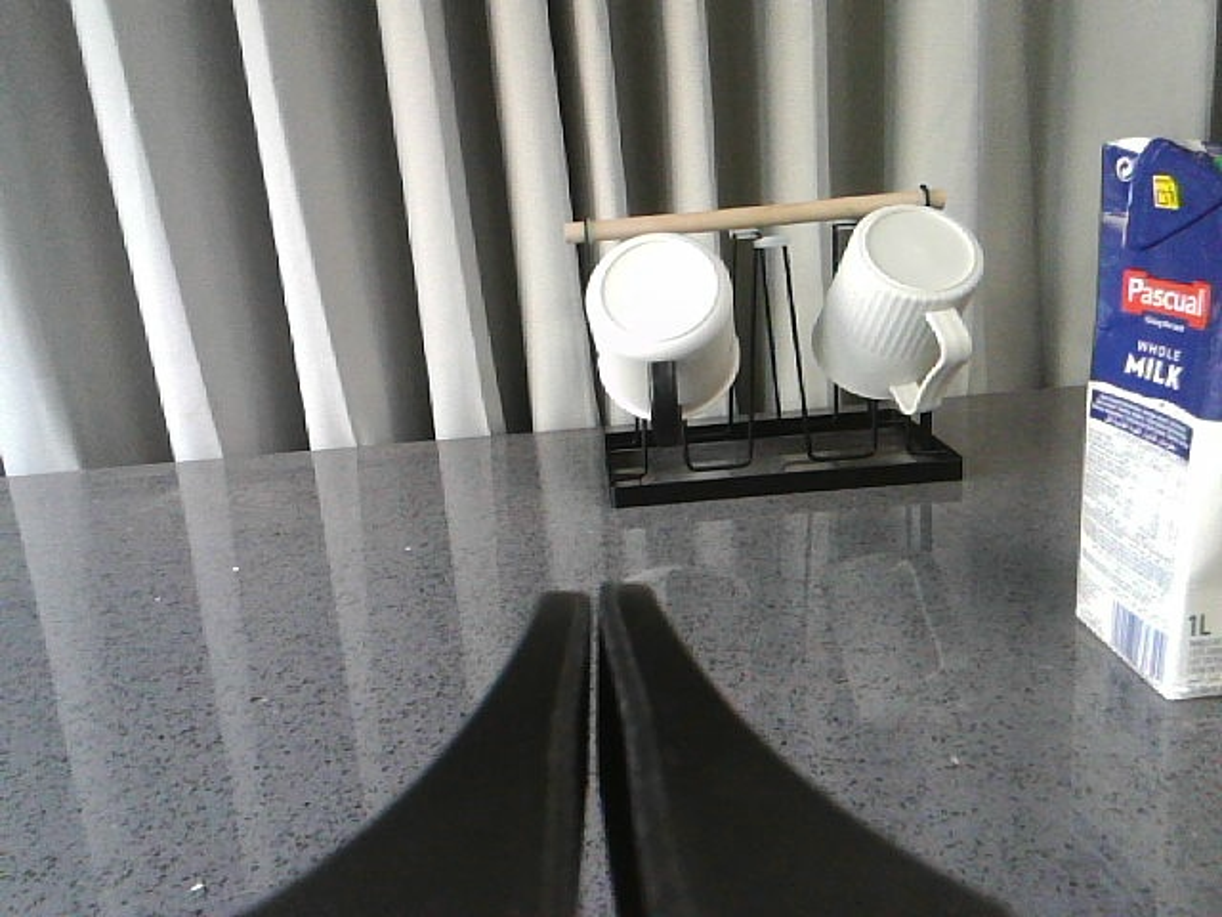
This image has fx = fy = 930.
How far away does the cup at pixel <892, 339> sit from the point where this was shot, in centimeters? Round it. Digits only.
54

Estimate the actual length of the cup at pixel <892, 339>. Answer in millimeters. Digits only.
117

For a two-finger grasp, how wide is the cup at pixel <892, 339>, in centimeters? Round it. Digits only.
8

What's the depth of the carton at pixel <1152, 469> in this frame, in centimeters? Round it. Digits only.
35

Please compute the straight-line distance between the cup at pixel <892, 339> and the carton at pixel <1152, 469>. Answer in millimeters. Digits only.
209

